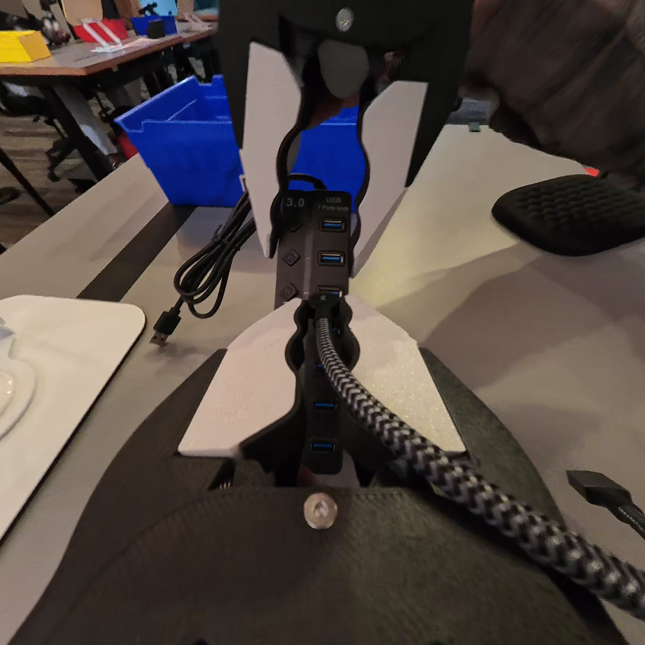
Q: Say the depth of the surface at (303, 157).
A: Approximately 30.3 centimeters.
Q: Camera-to-surface at (634, 191) range?
A: About 34.1 centimeters.
Q: What's the length of the vector from the surface at (318, 476) to the surface at (594, 510)?
A: About 16.3 centimeters apart.
Q: Give me the range from the camera to the surface at (14, 52).
A: It's about 148.8 centimeters away.
Q: between the surface at (594, 510) and the surface at (463, 162) which is further from camera
A: The surface at (463, 162).
